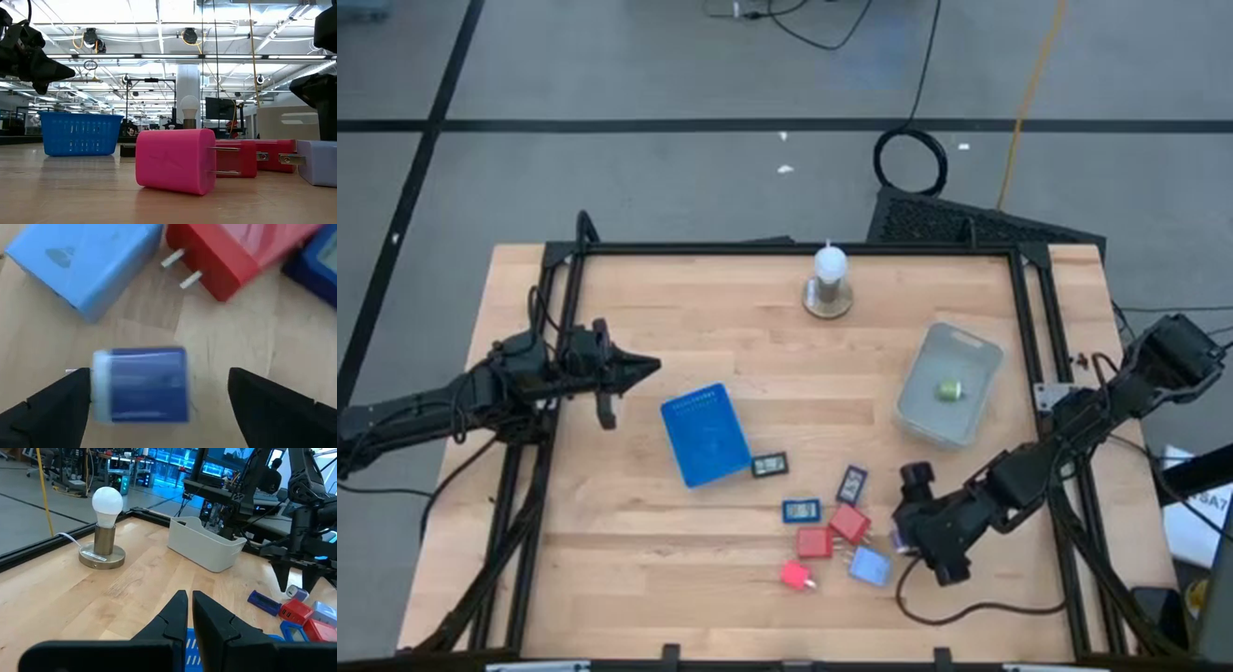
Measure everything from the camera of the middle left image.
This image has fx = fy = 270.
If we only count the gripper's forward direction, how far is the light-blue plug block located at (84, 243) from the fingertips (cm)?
1.6 cm
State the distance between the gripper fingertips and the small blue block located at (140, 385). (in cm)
1.7 cm
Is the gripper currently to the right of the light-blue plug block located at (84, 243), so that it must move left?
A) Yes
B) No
A
